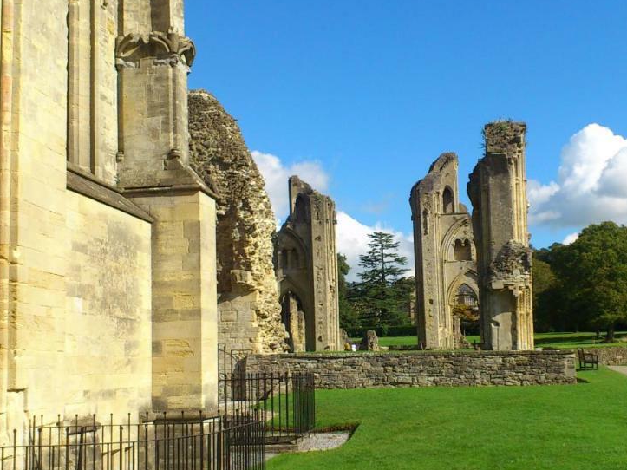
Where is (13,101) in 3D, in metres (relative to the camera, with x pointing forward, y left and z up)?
(7.52, 2.67, 1.19)

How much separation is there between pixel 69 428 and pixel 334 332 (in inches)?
1547

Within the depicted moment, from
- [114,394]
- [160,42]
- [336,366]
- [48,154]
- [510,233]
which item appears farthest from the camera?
[510,233]

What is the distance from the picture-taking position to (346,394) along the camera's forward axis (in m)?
21.9

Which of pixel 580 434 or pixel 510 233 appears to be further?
pixel 510 233

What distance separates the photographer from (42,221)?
25.7 ft

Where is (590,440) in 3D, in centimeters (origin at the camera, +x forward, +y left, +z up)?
(1164, -413, -307)

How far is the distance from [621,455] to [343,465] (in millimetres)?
3741

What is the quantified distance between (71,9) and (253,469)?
22.4 feet

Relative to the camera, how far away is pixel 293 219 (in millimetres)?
50227

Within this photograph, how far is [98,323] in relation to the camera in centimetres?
972

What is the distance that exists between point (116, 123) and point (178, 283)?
2652mm

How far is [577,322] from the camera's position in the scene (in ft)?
193

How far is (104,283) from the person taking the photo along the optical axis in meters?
9.95

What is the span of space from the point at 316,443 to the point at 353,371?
10.0 m

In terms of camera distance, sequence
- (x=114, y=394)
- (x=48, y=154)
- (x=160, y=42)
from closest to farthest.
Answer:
(x=48, y=154)
(x=114, y=394)
(x=160, y=42)

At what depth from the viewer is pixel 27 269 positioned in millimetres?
7464

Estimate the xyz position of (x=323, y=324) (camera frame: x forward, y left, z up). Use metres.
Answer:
(46.86, -0.58, -5.23)

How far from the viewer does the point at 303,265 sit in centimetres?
4887

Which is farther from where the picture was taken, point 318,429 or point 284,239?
point 284,239

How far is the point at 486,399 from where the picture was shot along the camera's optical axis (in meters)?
18.7

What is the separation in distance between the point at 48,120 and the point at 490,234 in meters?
24.0

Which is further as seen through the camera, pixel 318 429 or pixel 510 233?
pixel 510 233
